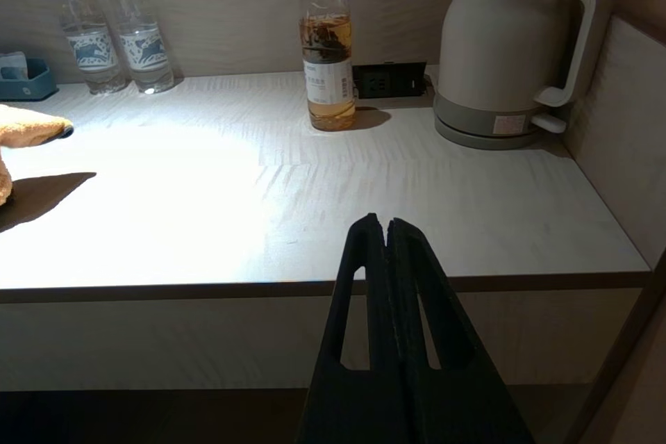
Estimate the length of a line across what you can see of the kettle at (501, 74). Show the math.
Physical size ≈ 16.6 cm
Edge pixels: (439, 74), (591, 74)
Size in pixels = 591 − 439 = 152 px
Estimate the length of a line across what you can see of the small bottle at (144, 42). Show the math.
Physical size ≈ 6.0 cm
Edge pixels: (124, 49), (161, 38)
Size in pixels = √((161 − 124)² + (49 − 38)²) = 39 px
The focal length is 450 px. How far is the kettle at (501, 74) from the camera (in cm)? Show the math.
Depth = focal length × physical size ÷ size in pixels = 450 × 16.6 ÷ 152 = 49.1 cm
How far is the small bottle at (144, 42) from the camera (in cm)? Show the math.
Depth = focal length × physical size ÷ size in pixels = 450 × 6.0 ÷ 39 = 69.2 cm
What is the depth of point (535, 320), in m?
0.431
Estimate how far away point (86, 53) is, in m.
0.709
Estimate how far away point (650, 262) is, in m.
0.396
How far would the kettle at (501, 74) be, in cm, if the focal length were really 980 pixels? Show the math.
Depth = focal length × physical size ÷ size in pixels = 980 × 16.6 ÷ 152 = 107.0 cm
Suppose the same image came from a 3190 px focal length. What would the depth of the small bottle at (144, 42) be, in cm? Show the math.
Depth = focal length × physical size ÷ size in pixels = 3190 × 6.0 ÷ 39 = 490.8 cm
